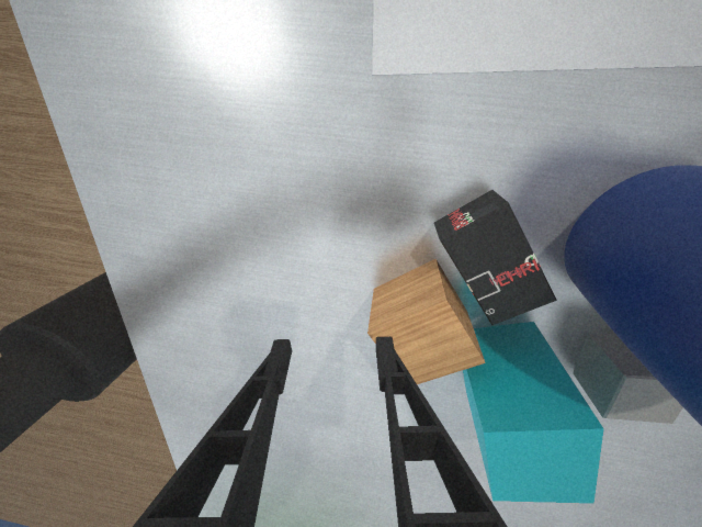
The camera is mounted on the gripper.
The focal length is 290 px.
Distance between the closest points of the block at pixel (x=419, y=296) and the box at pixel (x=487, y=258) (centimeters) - 0.9 centimetres
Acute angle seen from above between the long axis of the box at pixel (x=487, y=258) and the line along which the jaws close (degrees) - 57 degrees
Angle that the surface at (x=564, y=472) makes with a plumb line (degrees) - 90 degrees
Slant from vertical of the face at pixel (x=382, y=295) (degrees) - 0 degrees
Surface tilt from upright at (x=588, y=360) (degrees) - 0 degrees
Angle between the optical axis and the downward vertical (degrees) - 29 degrees
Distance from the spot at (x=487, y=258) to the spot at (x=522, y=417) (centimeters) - 7.3 centimetres
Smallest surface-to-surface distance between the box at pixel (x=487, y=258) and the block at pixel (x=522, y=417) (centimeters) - 2.2 centimetres
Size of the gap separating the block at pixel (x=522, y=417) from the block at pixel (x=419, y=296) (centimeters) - 1.1 centimetres
